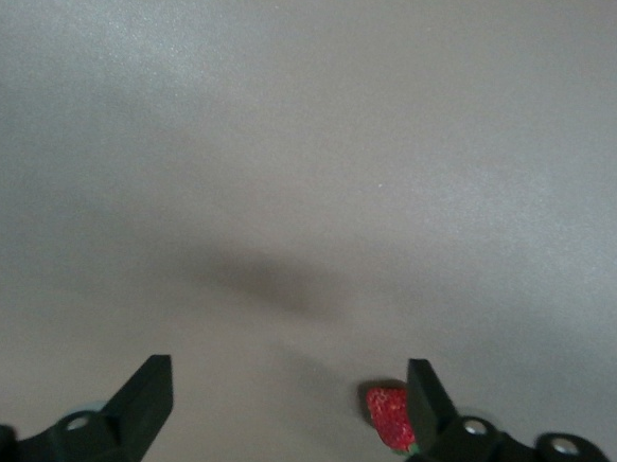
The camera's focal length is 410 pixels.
<question>gap between jaw tips and the brown table cover at (313,127) (centimetres)?</question>
<answer>11.9</answer>
